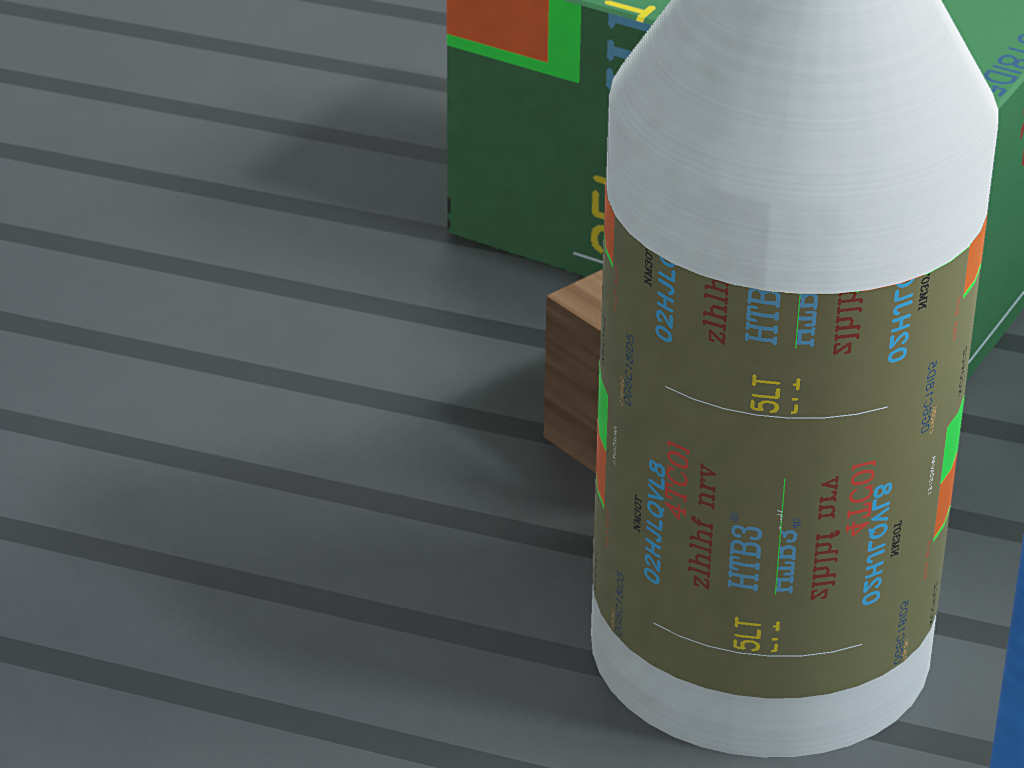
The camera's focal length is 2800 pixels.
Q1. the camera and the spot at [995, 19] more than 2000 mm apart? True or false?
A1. False

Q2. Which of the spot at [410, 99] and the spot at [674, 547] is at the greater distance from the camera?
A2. The spot at [410, 99]

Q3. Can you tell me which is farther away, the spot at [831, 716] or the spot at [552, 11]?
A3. The spot at [552, 11]

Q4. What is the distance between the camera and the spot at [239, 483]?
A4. 601 mm

